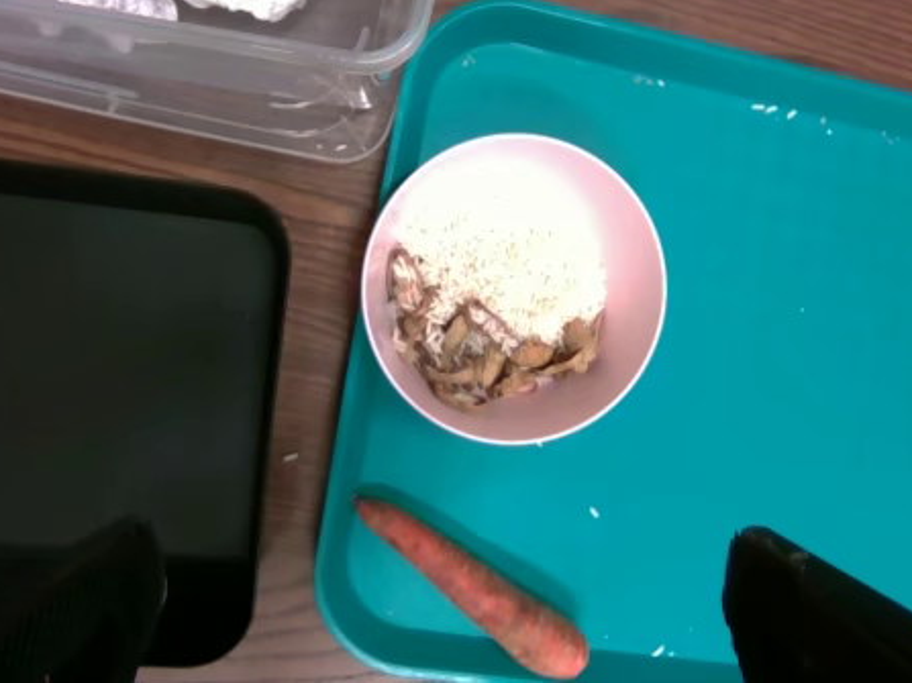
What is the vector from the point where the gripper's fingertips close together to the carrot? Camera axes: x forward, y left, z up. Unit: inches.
(7.5, -1.4, -4.0)
